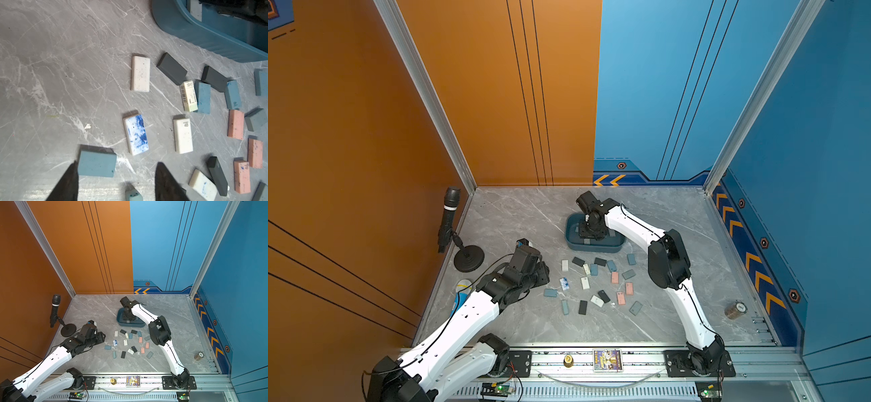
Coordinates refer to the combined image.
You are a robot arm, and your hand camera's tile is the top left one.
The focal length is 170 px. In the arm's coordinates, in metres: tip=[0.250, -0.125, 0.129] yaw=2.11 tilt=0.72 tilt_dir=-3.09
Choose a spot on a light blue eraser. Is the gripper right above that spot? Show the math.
Light blue eraser: pixel (96, 164)
Spot straight below the gripper: (81, 136)
Gap right in the image: about 0.018 m
Gap up in the image: about -0.029 m
Image right, in the arm's axes = (cos(yaw), sin(yaw)) = (cos(2.11), sin(2.11)) = (-0.513, 0.858)
Image up, in the arm's axes = (-sin(yaw), cos(yaw)) = (-0.858, -0.513)
Move = gap right * image right + gap up * image up = 0.018 * (-0.513, 0.858) + (-0.029) * (-0.858, -0.513) = (0.016, 0.030) m
Goal = tip + move = (0.250, -0.125) + (0.016, 0.030) = (0.266, -0.095) m
Length of the move = sqrt(0.016^2 + 0.030^2) = 0.034 m
Lined up (within 0.02 m)? 0.034 >= 0.02, so no
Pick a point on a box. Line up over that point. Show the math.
Box: pixel (196, 32)
Spot straight below the gripper: (81, 136)
Gap right in the image: about 0.136 m
Gap up in the image: about 0.122 m
Image right, in the arm's axes = (cos(yaw), sin(yaw)) = (cos(2.11), sin(2.11)) = (-0.513, 0.858)
Image up, in the arm's axes = (-sin(yaw), cos(yaw)) = (-0.858, -0.513)
Move = gap right * image right + gap up * image up = 0.136 * (-0.513, 0.858) + 0.122 * (-0.858, -0.513) = (-0.174, 0.054) m
Goal = tip + move = (0.250, -0.125) + (-0.174, 0.054) = (0.076, -0.071) m
Length of the move = sqrt((-0.174)^2 + 0.054^2) = 0.182 m
Lined up before moving (within 0.02 m)? 0.182 >= 0.02, so no
